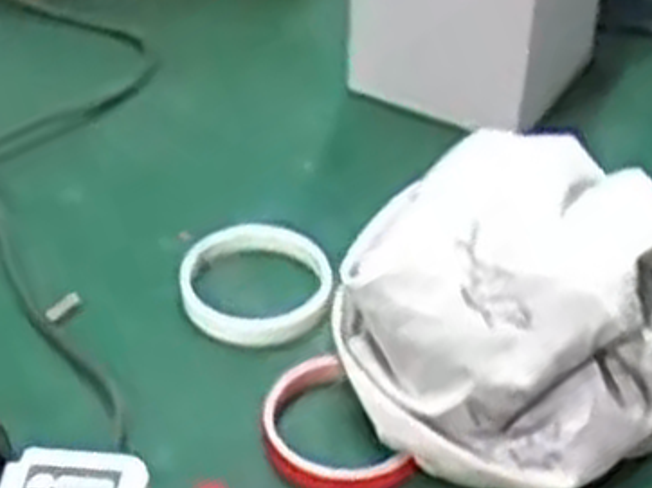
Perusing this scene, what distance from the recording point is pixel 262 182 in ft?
2.95

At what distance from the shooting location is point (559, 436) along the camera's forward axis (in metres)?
0.69

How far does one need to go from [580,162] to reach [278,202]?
0.20 meters

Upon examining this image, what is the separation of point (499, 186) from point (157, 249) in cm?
21.6

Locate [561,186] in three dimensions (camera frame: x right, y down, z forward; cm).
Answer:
(12.0, -2.9, 74.2)

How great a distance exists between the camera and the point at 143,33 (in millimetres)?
1018

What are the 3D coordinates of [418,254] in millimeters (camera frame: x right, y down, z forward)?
(46, 5, 720)

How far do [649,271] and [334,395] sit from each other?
17.0 cm

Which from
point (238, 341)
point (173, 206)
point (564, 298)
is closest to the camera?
point (564, 298)

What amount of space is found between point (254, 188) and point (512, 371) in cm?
26.2

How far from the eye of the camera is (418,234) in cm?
73.5

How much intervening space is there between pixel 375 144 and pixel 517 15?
4.76 inches

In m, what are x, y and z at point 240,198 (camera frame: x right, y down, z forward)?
(-0.052, -0.027, 0.888)

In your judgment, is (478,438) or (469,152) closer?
(478,438)

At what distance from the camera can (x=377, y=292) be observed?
2.320 feet

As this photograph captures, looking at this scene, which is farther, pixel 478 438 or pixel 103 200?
pixel 103 200

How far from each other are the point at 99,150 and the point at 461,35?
23.7 cm

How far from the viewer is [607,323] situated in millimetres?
680

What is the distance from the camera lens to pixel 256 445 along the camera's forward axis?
2.410ft

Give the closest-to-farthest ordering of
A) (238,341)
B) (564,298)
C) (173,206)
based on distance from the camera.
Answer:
(564,298) → (238,341) → (173,206)

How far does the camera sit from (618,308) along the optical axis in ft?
2.25

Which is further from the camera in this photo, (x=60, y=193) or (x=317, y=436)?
(x=60, y=193)

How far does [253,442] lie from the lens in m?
0.74
